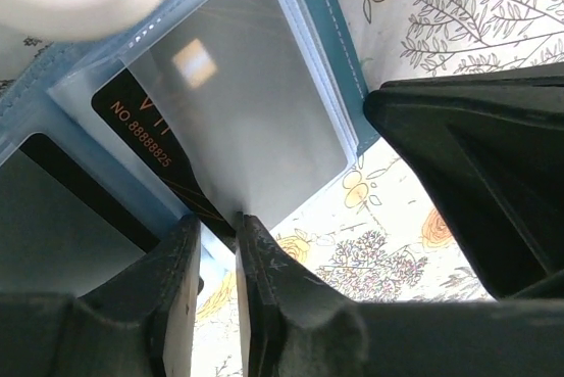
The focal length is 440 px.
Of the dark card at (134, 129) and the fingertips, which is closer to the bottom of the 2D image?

The fingertips.

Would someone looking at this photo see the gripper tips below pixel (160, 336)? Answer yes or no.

No.

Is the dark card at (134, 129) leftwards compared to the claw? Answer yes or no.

Yes.

